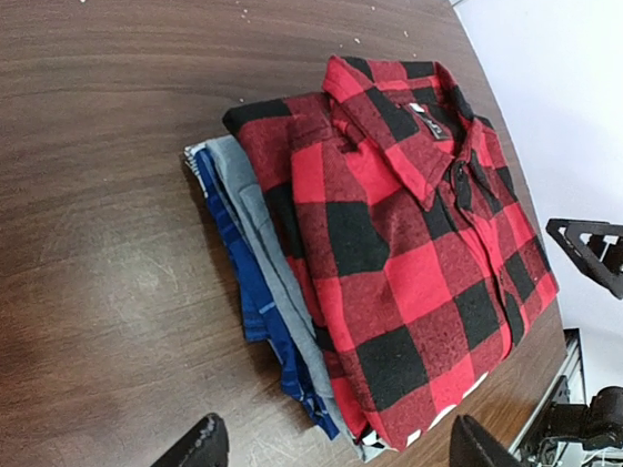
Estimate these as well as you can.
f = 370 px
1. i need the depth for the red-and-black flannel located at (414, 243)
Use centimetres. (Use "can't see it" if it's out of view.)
About 20.7 centimetres.
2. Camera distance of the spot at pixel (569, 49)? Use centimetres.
About 48.1 centimetres.
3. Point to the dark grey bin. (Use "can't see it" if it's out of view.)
can't see it
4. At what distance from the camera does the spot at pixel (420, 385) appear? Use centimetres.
About 19.0 centimetres.
